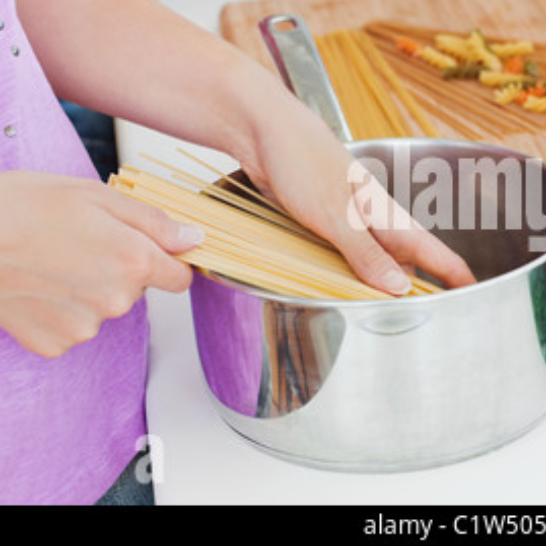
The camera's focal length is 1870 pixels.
[request] Please check if the bundle of spaghetti @ [250, 240]'s width goes beyond 1.7 cm. Answer yes or no.
[reply] yes
[request] Need depth of the silver saucepan @ [406, 342] from the camera.
[reply] 84.9 cm
[request] How far is the bundle of spaghetti @ [250, 240] from the silver saucepan @ [406, 342]?
[reply] 12.3 cm
[request] Find the distance between the bundle of spaghetti @ [250, 240] and the camera.
[reply] 93.0 cm
